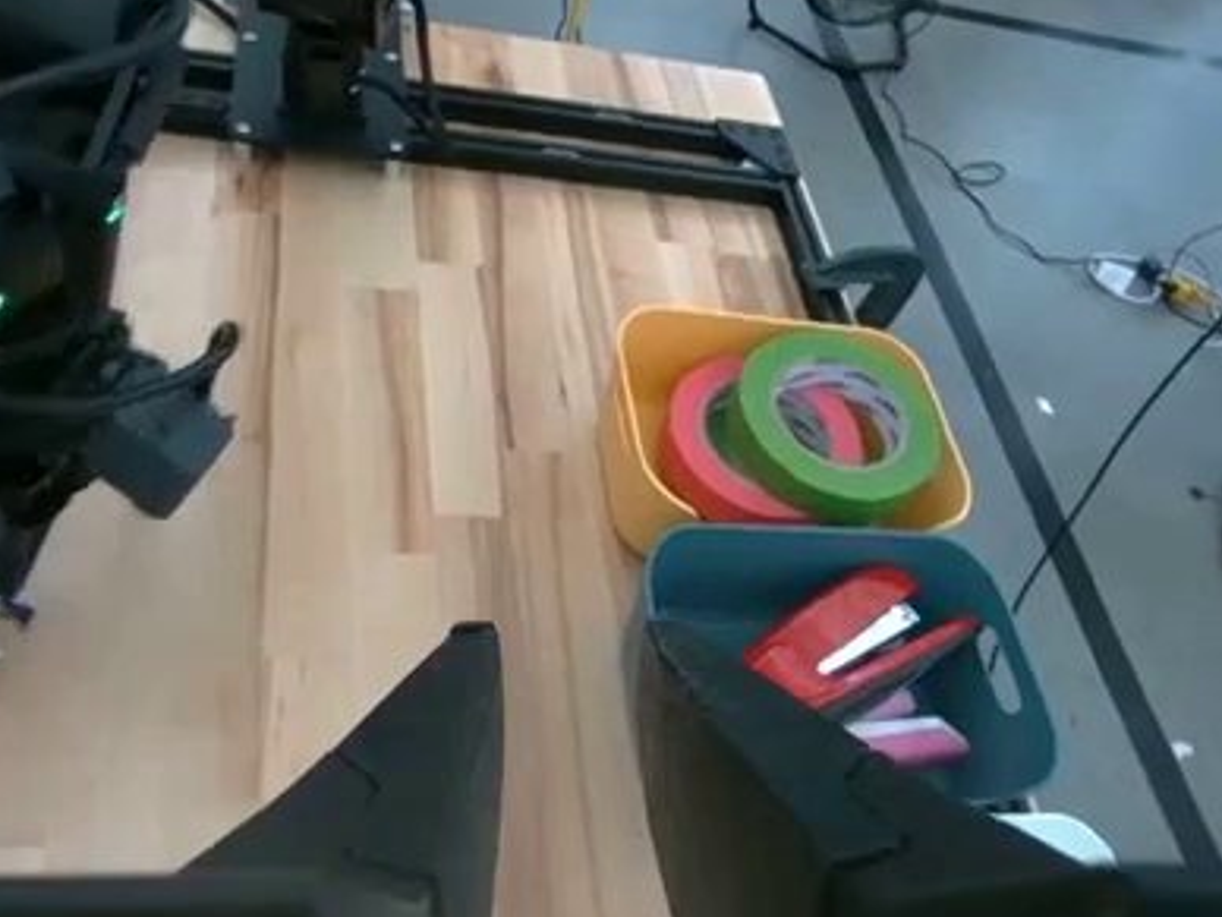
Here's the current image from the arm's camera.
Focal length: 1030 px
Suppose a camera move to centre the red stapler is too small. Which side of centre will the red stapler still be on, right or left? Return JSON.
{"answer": "right"}

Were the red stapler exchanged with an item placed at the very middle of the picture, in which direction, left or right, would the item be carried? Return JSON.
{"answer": "right"}

